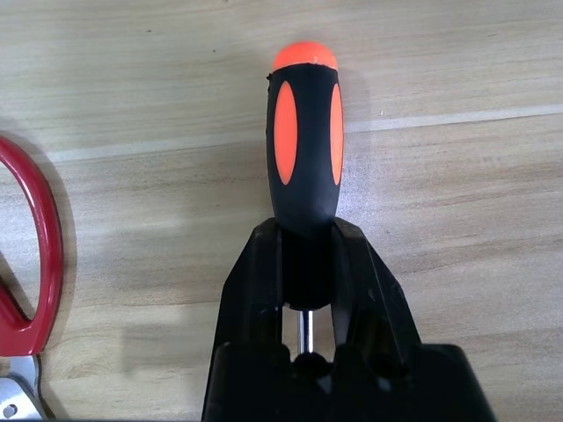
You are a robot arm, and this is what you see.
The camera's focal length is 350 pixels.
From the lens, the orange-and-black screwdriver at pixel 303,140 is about 0.100 m away.
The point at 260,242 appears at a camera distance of 0.098 m.
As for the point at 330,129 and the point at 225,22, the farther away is the point at 225,22.
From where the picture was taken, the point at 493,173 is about 0.124 m away.
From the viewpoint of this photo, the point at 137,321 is 0.123 m away.
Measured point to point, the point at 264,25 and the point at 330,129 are 0.058 m apart.
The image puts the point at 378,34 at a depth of 0.129 m.
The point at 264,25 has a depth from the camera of 0.130 m.
